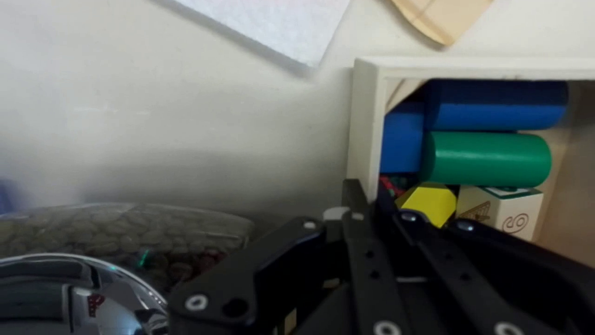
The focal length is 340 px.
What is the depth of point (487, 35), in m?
0.189
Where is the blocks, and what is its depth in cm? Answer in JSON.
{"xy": [485, 157], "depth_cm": 16.7}
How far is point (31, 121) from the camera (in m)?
0.205
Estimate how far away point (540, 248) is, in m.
0.109
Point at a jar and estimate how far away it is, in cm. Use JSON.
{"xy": [126, 227], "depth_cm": 15.8}
